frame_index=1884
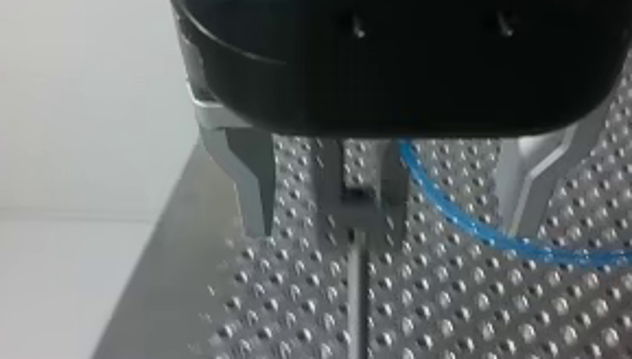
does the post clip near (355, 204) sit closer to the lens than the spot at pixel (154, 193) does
yes

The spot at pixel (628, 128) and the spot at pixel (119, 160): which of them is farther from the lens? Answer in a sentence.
Of the two, the spot at pixel (628, 128) and the spot at pixel (119, 160), the farther is the spot at pixel (119, 160).

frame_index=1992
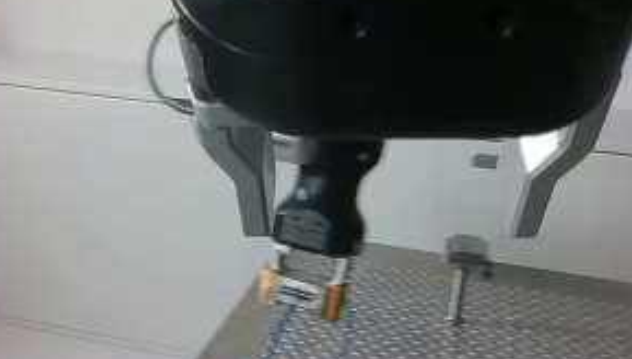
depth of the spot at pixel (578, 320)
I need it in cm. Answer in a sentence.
Relative to the camera, the spot at pixel (578, 320) sits at a depth of 78.1 cm.

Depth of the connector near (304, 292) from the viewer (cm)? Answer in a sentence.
Relative to the camera, the connector near (304, 292) sits at a depth of 53.6 cm.

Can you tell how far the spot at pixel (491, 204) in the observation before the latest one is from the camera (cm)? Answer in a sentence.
The spot at pixel (491, 204) in the observation before the latest one has a depth from the camera of 42.0 cm.

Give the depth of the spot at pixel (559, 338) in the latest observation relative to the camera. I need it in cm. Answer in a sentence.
The camera sees the spot at pixel (559, 338) in the latest observation at a depth of 74.7 cm.

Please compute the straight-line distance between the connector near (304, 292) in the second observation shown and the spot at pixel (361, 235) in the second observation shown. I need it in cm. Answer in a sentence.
The direct distance between the connector near (304, 292) in the second observation shown and the spot at pixel (361, 235) in the second observation shown works out to 6.5 cm.

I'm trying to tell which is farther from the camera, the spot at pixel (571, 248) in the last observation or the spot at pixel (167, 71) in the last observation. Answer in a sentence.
Between the spot at pixel (571, 248) in the last observation and the spot at pixel (167, 71) in the last observation, the one lying at greater depth is the spot at pixel (167, 71) in the last observation.

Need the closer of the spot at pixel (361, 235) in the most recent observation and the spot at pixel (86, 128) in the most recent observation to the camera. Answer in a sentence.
Of the spot at pixel (361, 235) in the most recent observation and the spot at pixel (86, 128) in the most recent observation, the lower depth value goes to the spot at pixel (361, 235) in the most recent observation.

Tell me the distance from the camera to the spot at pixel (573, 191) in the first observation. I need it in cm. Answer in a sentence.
The z-distance from the camera to the spot at pixel (573, 191) in the first observation is 42.7 cm.

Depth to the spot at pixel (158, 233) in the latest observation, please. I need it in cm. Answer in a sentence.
Seen from the camera, the spot at pixel (158, 233) in the latest observation lies at a depth of 163.3 cm.

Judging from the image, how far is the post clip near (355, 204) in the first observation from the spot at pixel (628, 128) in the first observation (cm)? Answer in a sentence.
The actual distance between the post clip near (355, 204) in the first observation and the spot at pixel (628, 128) in the first observation is close to 35.5 cm.

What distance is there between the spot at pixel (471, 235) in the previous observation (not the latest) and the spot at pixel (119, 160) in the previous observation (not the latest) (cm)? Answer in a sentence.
A straight line from the spot at pixel (471, 235) in the previous observation (not the latest) to the spot at pixel (119, 160) in the previous observation (not the latest) would be 120.1 cm long.

